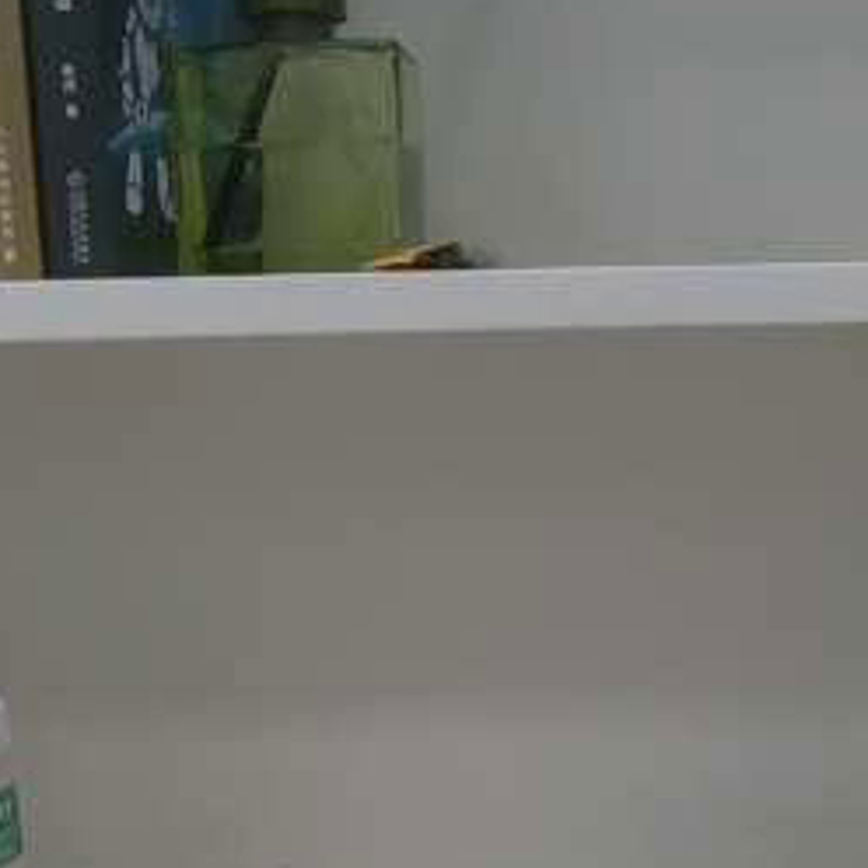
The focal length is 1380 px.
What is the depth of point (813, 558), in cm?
67.6
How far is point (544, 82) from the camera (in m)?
0.634
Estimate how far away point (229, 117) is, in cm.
51.8
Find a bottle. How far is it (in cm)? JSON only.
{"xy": [299, 120], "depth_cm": 51.5}
